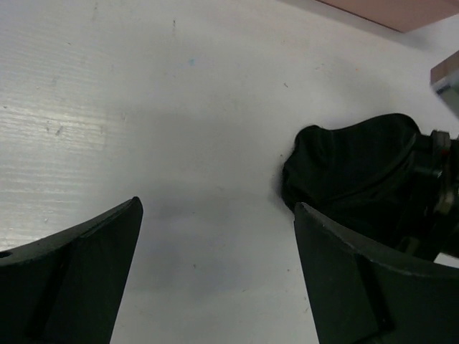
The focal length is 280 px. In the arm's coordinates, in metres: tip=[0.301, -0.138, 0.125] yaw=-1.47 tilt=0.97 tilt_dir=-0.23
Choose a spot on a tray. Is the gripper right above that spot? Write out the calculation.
Tray: at (387, 11)
Going straight down, the gripper lands at: (168, 194)
Offset right in the image ≈ 0.238 m
Offset up in the image ≈ 0.207 m
Image right, in the arm's axes = (cos(yaw), sin(yaw)) = (cos(-1.47), sin(-1.47)) = (0.101, -0.995)
Image up, in the arm's axes = (-sin(yaw), cos(yaw)) = (0.995, 0.101)
Move = offset right × image right + offset up × image up = 0.238 × (0.101, -0.995) + 0.207 × (0.995, 0.101) = (0.230, -0.216) m
New position = tip + move = (0.301, -0.138) + (0.230, -0.216) = (0.531, -0.354) m
Length of the move = √(0.230² + (-0.216)²) = 0.316 m
Lined up (within 0.02 m)? 0.316 ≥ 0.02, so no
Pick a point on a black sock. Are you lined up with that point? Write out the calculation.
Black sock: at (344, 168)
Going straight down, the gripper lands at: (168, 194)
Offset right in the image ≈ 0.203 m
Offset up in the image ≈ 0.027 m
Image right, in the arm's axes = (cos(yaw), sin(yaw)) = (cos(-1.47), sin(-1.47)) = (0.101, -0.995)
Image up, in the arm's axes = (-sin(yaw), cos(yaw)) = (0.995, 0.101)
Move = offset right × image right + offset up × image up = 0.203 × (0.101, -0.995) + 0.027 × (0.995, 0.101) = (0.047, -0.199) m
New position = tip + move = (0.301, -0.138) + (0.047, -0.199) = (0.348, -0.337) m
Length of the move = √(0.047² + (-0.199)²) = 0.204 m
Lined up (within 0.02 m)? 0.204 ≥ 0.02, so no
